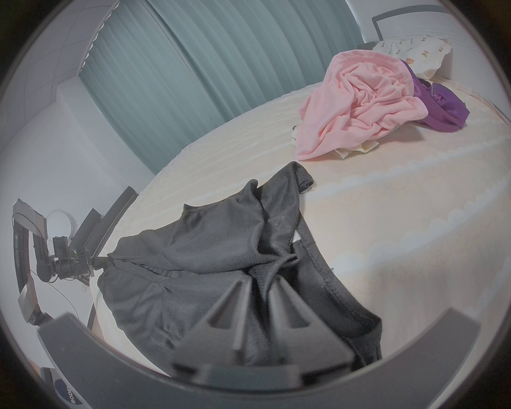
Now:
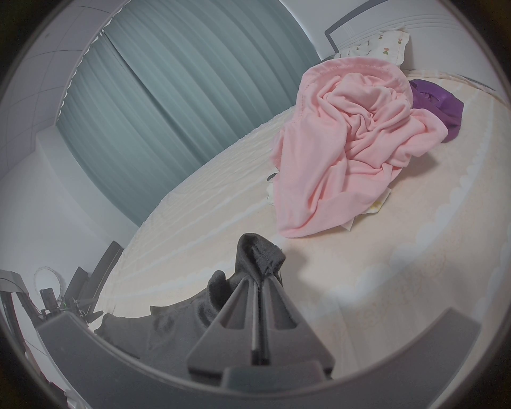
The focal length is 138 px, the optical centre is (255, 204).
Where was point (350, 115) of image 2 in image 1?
[359, 90]
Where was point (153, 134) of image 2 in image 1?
[181, 85]
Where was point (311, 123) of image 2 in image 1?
[331, 90]
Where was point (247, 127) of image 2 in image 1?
[277, 92]
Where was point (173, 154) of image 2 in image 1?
[199, 107]
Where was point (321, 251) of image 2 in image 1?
[323, 167]
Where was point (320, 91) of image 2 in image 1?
[343, 70]
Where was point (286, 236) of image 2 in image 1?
[301, 159]
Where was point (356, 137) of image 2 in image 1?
[360, 105]
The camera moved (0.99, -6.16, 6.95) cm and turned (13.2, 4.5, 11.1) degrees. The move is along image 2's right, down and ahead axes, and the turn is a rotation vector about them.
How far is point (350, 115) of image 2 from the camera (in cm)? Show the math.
In image 1: (359, 90)
Lens distortion: too large to triangulate
Estimated depth ≈ 10.4 cm
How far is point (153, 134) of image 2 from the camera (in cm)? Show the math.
In image 1: (181, 85)
Lens distortion: too large to triangulate
Estimated depth ≈ 116.8 cm
